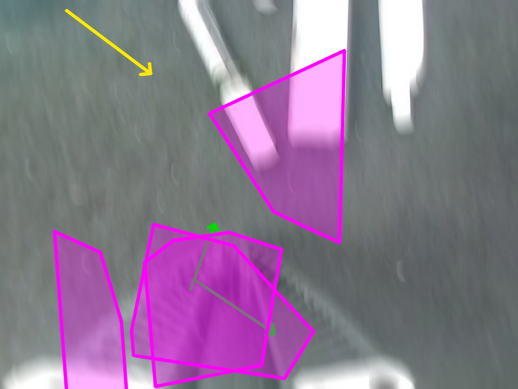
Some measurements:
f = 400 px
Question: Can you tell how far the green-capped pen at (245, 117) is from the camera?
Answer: 13.5 centimeters

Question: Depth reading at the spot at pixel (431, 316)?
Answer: 13.8 centimeters

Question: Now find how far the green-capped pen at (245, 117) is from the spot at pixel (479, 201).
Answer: 8.5 centimeters

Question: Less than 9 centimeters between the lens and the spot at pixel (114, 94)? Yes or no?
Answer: No

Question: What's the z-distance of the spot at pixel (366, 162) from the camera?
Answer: 14.1 centimeters

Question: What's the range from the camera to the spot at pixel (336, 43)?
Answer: 12.7 centimeters

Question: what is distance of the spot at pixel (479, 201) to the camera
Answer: 13.9 centimeters

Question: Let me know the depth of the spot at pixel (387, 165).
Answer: 14.1 centimeters

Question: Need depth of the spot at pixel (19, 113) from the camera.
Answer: 14.5 centimeters

